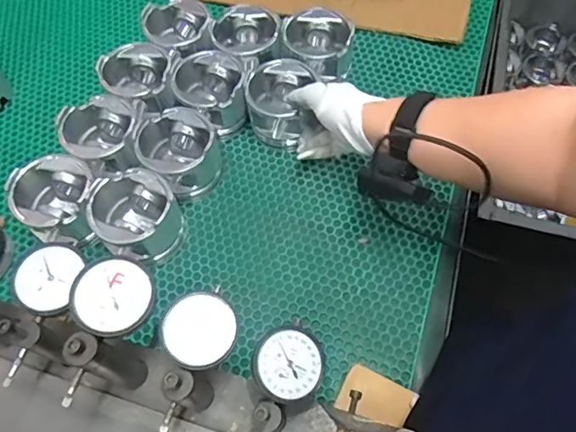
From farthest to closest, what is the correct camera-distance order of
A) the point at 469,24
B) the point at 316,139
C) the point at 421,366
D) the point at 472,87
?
1. the point at 469,24
2. the point at 472,87
3. the point at 316,139
4. the point at 421,366

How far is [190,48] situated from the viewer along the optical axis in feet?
2.294

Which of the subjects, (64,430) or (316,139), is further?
(316,139)

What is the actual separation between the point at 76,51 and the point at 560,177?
2.370ft

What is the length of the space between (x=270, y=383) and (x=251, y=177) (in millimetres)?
348

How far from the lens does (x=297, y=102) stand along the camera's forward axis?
2.034 ft

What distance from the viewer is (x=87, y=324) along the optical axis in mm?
330

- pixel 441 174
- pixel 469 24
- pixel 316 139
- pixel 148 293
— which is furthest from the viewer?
pixel 469 24

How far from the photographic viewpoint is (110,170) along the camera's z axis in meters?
0.628

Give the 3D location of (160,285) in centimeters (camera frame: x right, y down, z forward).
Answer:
(-15.1, 8.2, 59.0)

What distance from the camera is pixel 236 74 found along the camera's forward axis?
667 mm

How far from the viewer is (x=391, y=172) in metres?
0.496

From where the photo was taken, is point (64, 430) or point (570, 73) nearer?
point (64, 430)

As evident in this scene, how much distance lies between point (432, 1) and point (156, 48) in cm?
51.4

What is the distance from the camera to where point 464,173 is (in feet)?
1.430

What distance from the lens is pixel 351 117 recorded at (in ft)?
1.718

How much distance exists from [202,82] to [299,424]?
485mm

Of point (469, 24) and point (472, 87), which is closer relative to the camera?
point (472, 87)

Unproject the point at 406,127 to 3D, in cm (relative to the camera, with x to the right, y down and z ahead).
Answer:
(11.5, -8.5, 48.1)

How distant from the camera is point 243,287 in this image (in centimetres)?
58.2

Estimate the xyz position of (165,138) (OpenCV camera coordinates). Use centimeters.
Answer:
(-15.7, -10.0, 63.6)

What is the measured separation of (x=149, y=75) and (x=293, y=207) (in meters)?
0.287

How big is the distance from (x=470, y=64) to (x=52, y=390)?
715 mm
